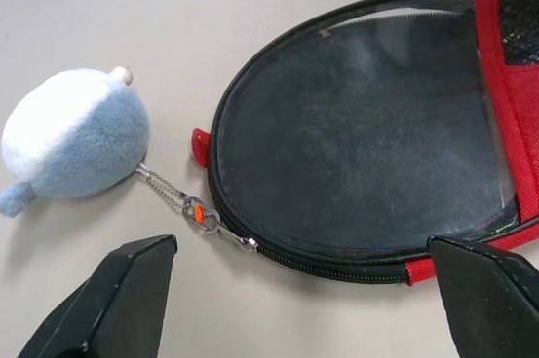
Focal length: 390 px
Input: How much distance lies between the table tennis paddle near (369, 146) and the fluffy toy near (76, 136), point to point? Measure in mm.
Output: roughly 147 mm
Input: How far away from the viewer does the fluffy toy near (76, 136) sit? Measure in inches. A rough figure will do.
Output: roughly 7 in
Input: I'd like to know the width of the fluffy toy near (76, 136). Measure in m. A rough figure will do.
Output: roughly 0.08 m
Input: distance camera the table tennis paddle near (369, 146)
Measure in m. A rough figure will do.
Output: roughly 0.19 m
